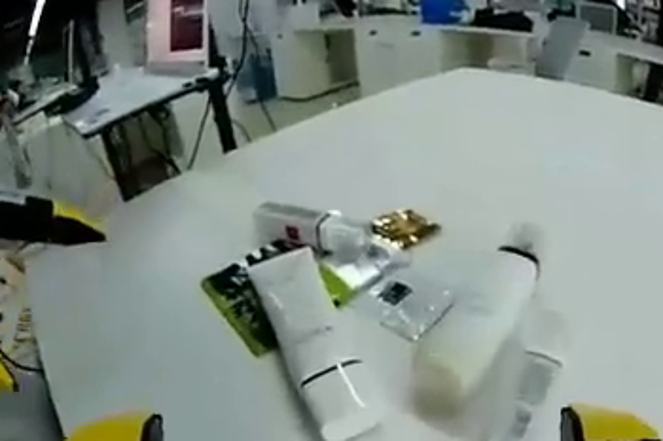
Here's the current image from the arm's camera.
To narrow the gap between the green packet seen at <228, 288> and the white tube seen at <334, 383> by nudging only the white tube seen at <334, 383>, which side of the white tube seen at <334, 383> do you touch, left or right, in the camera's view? right
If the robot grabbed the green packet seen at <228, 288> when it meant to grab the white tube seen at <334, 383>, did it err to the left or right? left
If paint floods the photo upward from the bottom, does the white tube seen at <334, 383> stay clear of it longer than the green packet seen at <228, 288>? no
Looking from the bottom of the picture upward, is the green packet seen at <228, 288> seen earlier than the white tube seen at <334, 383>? no
